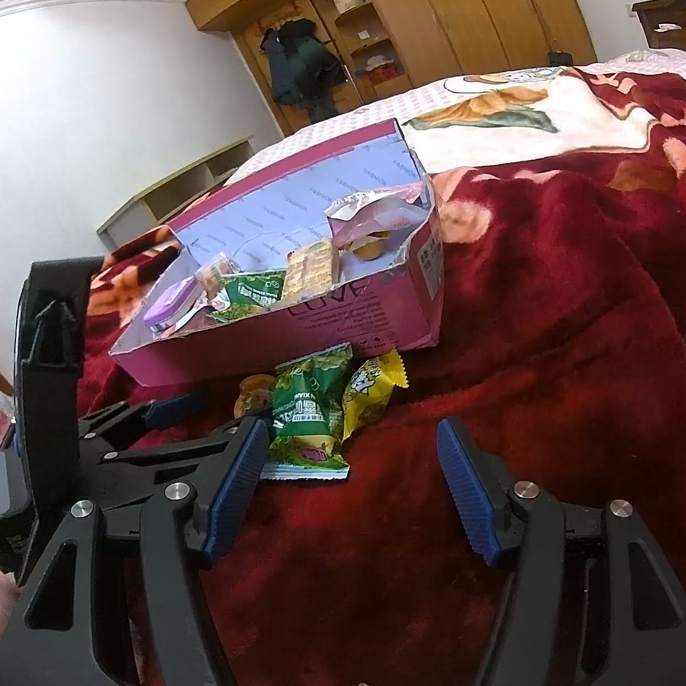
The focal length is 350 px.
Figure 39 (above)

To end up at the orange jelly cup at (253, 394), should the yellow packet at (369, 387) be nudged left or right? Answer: left
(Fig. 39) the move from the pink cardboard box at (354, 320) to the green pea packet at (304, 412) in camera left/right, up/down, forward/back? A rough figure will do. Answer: left by 24 millimetres, then down by 44 millimetres, then back by 11 millimetres
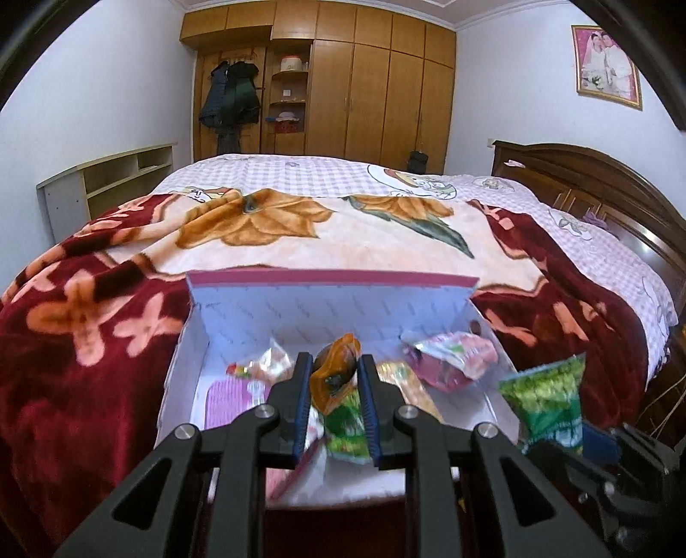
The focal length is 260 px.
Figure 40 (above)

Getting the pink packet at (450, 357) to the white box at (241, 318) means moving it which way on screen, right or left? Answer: left
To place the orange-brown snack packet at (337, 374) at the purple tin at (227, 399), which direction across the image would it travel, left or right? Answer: left
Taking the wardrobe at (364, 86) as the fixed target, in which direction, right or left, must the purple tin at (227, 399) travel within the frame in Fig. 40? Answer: right
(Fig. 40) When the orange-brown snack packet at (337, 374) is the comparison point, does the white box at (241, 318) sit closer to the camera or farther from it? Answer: farther
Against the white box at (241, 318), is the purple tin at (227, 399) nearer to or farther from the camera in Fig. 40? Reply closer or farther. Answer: closer
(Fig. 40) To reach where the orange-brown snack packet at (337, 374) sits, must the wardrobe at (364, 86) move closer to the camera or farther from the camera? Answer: closer
